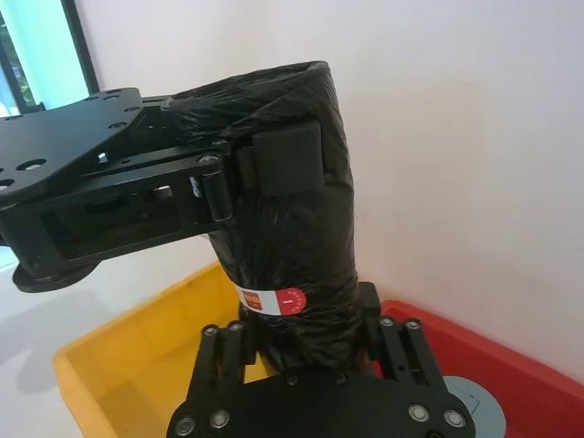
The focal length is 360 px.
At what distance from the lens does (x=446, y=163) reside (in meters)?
0.240

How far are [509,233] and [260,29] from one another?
0.257m

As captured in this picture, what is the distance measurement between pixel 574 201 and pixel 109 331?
1.181 feet

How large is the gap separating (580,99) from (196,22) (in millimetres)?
350

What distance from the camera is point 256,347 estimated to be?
0.144m

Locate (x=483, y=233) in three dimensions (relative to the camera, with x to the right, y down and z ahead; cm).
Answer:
(13.1, 0.9, 24.1)

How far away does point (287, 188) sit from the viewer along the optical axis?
0.110m

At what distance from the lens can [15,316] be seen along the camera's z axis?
1.489ft

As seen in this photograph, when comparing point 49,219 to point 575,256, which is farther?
point 575,256

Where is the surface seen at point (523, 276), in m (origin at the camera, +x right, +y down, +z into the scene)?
(0.153, 0.037, 0.233)

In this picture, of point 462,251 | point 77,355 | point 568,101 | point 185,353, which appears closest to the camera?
point 568,101

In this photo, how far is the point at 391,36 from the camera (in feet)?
0.754

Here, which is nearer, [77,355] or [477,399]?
[477,399]

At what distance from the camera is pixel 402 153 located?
26.2cm

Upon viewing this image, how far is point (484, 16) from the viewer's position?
0.614 feet

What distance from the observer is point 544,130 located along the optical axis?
0.189m

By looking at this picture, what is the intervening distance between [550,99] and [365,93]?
0.118 m

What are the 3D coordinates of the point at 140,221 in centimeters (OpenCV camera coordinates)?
(-4.0, 0.1, 9.8)

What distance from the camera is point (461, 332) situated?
0.279 m

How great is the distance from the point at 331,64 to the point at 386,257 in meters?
0.170

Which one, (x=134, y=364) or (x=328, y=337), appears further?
(x=134, y=364)

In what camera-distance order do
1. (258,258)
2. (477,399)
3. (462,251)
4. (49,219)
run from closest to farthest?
(49,219) < (258,258) < (477,399) < (462,251)

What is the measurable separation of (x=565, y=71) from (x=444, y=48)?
63 mm
